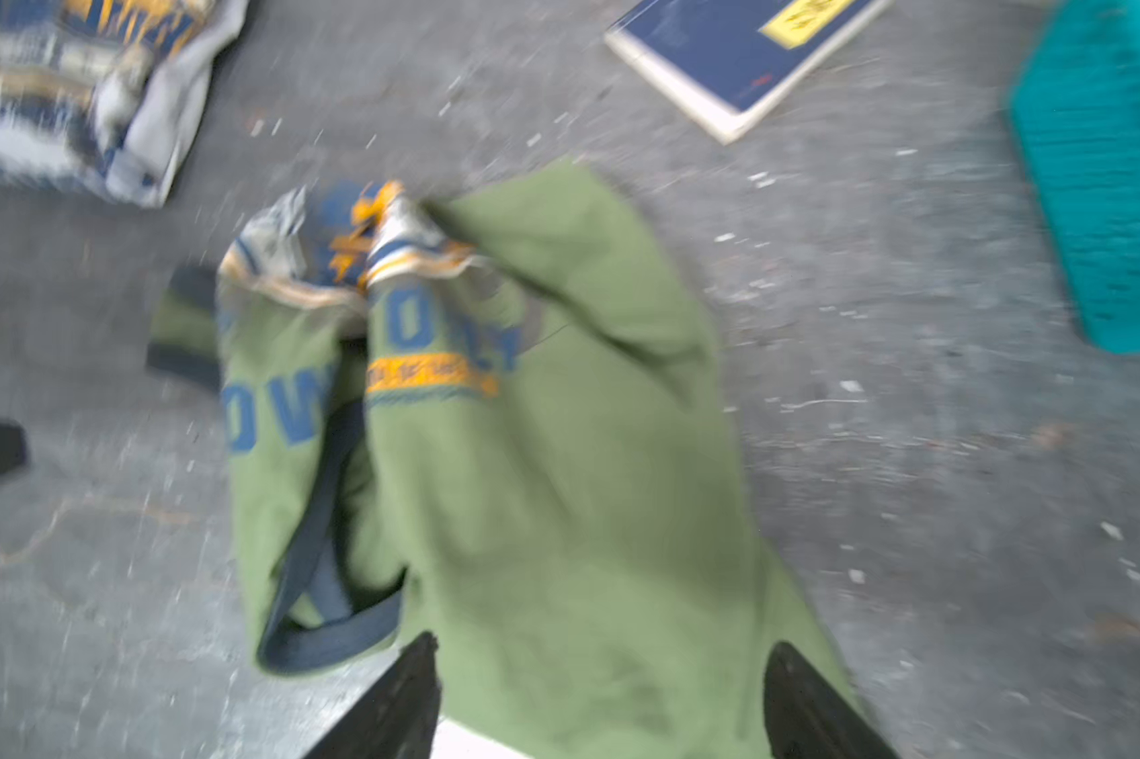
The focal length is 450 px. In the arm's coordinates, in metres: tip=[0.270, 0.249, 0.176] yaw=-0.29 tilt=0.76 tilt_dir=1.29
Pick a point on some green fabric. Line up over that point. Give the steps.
Green fabric: pixel (576, 381)
Spot straight below the gripper: (605, 596)
Error right in the image ≈ -0.017 m
Error up in the image ≈ 0.108 m
Image right, in the arm's axes = (cos(yaw), sin(yaw)) = (cos(-0.29), sin(-0.29)) = (0.958, -0.286)
Image up, in the arm's axes = (-sin(yaw), cos(yaw)) = (0.286, 0.958)
Move = error right × image right + error up × image up = -0.017 × (0.958, -0.286) + 0.108 × (0.286, 0.958) = (0.015, 0.108) m
Target = tip + move = (0.270, 0.249) + (0.015, 0.108) = (0.285, 0.357) m
Distance to move = √(0.015² + 0.108²) = 0.109 m
Lined up to begin with (within 0.02 m)? 0.109 ≥ 0.02, so no
